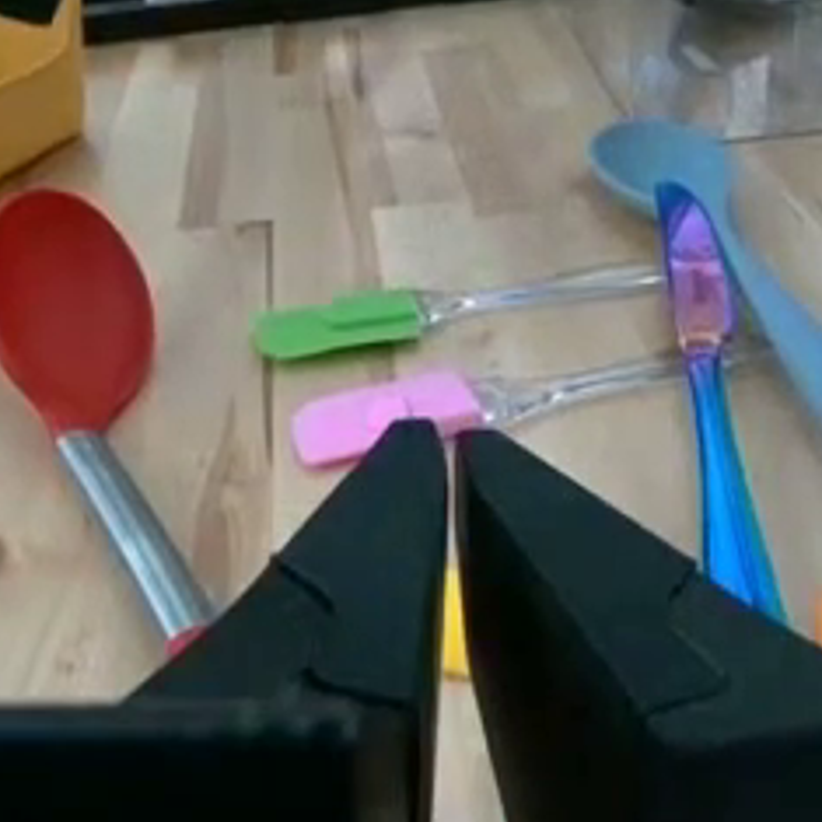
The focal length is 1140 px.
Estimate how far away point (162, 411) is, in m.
0.33
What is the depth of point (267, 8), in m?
0.59
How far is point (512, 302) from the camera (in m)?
0.35
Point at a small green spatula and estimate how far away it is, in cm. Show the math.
Position in the image: (383, 316)
Edge pixels: (253, 338), (660, 270)
Size in the image = √((660 − 253)² + (338 − 270)²) = 413 px
Actual size ≈ 12.8 cm
Depth = focal length × actual size ÷ size in the image = 1140 × 12.8 ÷ 413 = 35.3 cm
